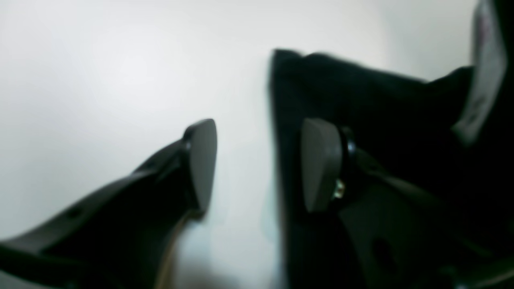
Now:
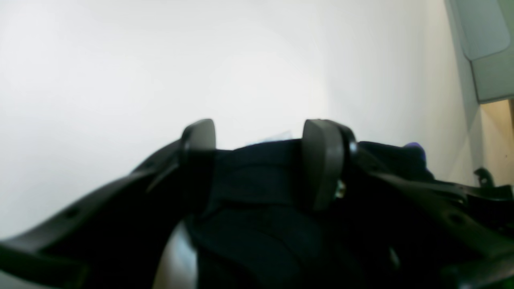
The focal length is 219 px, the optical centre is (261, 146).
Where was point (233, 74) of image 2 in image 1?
out of view
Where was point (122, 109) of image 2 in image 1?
[229, 10]
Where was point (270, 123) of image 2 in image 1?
[345, 39]
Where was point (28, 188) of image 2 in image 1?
[171, 60]
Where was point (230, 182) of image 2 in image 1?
[314, 79]
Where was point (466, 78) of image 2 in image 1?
out of view
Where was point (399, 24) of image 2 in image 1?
out of view
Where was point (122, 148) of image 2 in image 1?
[230, 41]
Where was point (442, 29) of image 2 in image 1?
out of view
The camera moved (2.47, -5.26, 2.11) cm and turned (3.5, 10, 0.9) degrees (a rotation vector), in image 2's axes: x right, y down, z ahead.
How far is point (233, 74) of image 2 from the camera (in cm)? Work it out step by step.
In image 1: out of view, so can't triangulate
Depth ≈ 13.9 cm
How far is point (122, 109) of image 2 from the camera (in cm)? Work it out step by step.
In image 1: (229, 10)
Lens distortion: small
With the camera's turn undone = (229, 10) rotated by (-3.5, -10, -0.9) degrees = (188, 24)
Shift in y = 24 - 109 = -85 px
Pixels from centre = 24 - 146 = -122 px
Depth = (focal length × move down - pixels from centre × move ahead) / shift = (219 × (-5.26) - (-122) × 2.11) / (-85) = (-1151.94 - (-257.42)) / (-85) = -894.52 / (-85) = 10.5 cm
